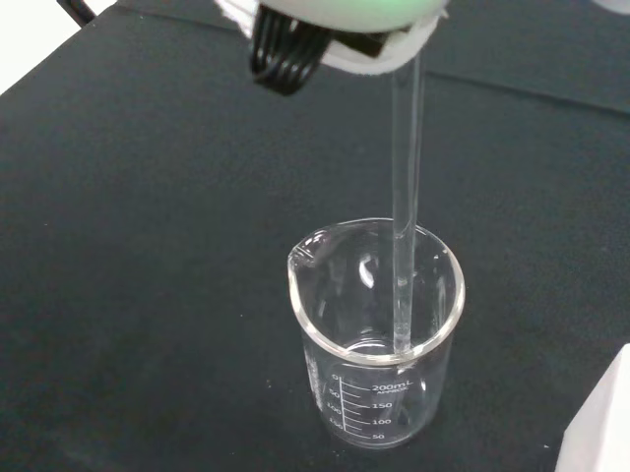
**Is the spot at (455, 387) nearer the camera than the spot at (220, 272), or is it the reverse? Tell me briefly.**
Should be the spot at (455, 387).

**Depth estimate for the spot at (615, 195), please. I need it in millimetres. Tell me briefly.**
Approximately 379 mm.

**how much farther is the spot at (467, 107) compared to the spot at (97, 421)
I need it in millimetres. Tell me briefly.**
Something like 132 mm.

**Tell me which of the spot at (111, 151) and the spot at (333, 367) is more distant from the lens. Answer in a sentence.**
It would be the spot at (111, 151).

**Tell me how far it is between the spot at (220, 272) and the spot at (97, 421). I need it in millimetres. Tell me briefly.**
Roughly 105 mm.

